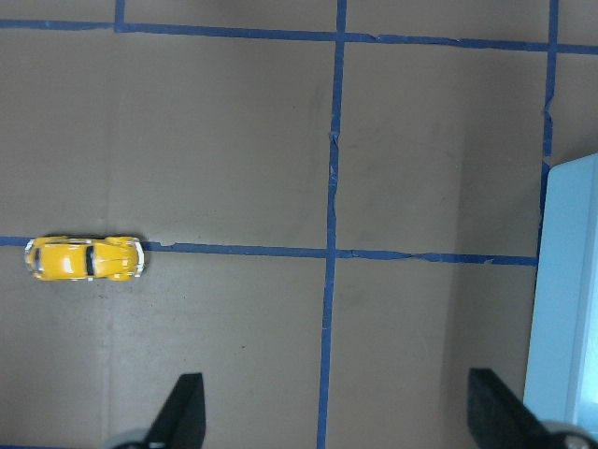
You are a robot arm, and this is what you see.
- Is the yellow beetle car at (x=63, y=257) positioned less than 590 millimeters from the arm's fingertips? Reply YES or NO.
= YES
